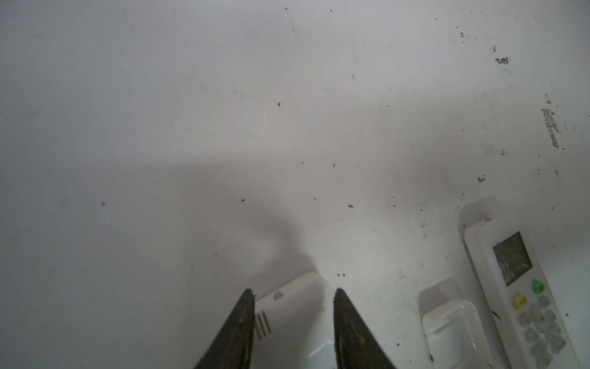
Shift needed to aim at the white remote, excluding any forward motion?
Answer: 161mm to the right, then 49mm down
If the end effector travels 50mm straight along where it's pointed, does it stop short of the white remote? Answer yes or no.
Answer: no
